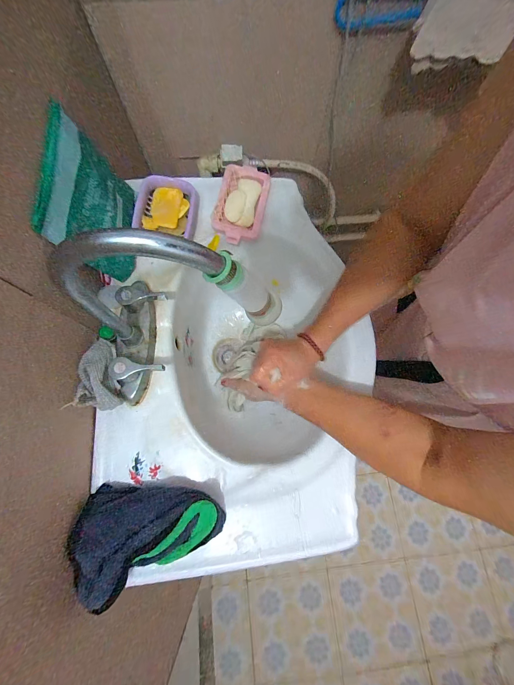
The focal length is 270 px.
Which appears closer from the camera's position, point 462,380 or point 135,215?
point 462,380

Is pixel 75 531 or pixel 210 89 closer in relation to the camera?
pixel 75 531

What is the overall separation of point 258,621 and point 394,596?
1.665 ft

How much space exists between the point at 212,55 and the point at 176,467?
694 mm

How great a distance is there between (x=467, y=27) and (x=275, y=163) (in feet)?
1.29

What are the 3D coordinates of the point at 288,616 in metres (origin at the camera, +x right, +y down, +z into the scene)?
(0.115, 0.984, 0.955)

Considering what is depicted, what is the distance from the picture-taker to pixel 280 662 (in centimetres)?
87.8

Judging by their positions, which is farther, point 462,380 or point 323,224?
point 323,224

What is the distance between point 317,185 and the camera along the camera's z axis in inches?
29.32

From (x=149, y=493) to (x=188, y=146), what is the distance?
721mm

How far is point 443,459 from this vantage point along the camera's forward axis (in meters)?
0.25

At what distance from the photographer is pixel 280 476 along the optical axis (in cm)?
36.9

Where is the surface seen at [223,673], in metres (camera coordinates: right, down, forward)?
(-0.106, 1.038, 0.834)

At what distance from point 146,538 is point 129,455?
0.10 m

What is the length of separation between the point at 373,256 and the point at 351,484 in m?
0.31

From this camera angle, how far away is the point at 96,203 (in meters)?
0.36

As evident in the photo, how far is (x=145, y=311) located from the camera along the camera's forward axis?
1.282 ft

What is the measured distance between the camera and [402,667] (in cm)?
89.1

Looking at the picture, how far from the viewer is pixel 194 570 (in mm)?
320

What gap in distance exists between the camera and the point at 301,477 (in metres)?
0.37

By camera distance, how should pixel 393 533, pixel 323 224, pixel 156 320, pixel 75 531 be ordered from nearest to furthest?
pixel 75 531 < pixel 156 320 < pixel 323 224 < pixel 393 533

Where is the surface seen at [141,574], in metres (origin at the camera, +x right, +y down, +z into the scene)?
(-0.137, 0.274, 0.314)

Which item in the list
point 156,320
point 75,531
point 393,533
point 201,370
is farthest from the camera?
point 393,533
